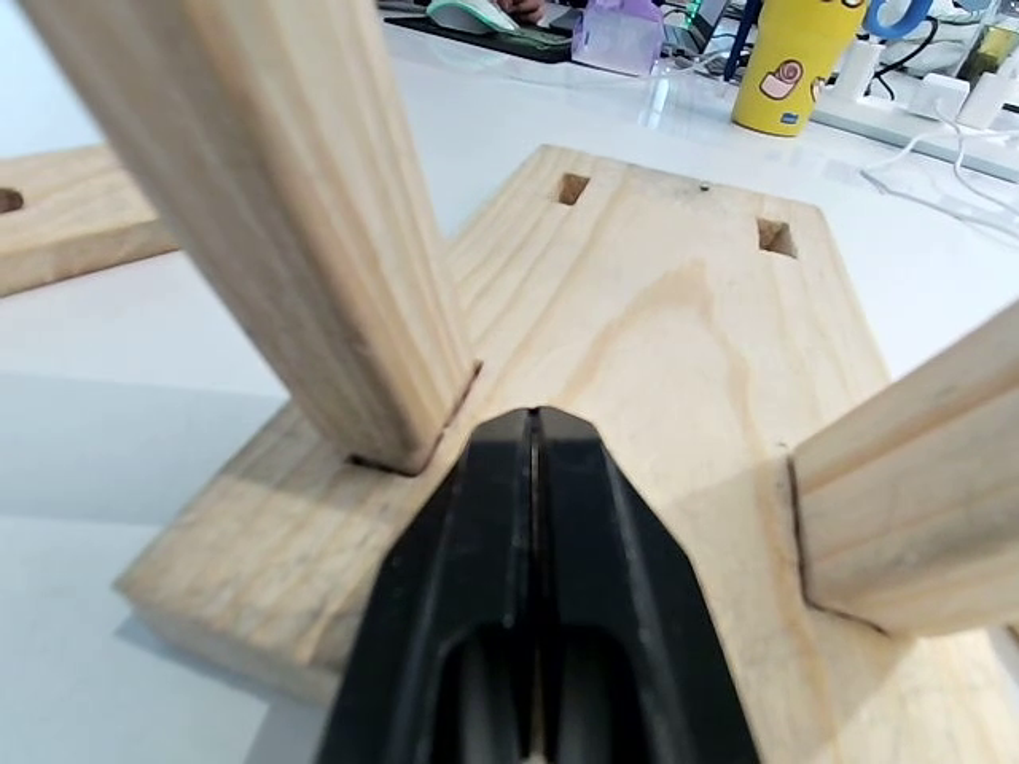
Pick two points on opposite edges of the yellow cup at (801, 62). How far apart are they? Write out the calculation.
True span: about 6.6 cm
Endpoints: (754, 49), (830, 71)
Span in pixels = sqrt((830 - 754)^2 + (71 - 49)^2) = 79 px
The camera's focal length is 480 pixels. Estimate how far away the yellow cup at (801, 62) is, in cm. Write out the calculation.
Distance from the camera = focal length * true span / span in pixels = 480 * 6.6 / 79 = 40.1 cm
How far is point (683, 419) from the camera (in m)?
0.115
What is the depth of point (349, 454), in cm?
9.5
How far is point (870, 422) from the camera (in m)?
0.089
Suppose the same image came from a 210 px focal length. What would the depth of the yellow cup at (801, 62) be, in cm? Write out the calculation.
Distance from the camera = focal length * true span / span in pixels = 210 * 6.6 / 79 = 17.5 cm
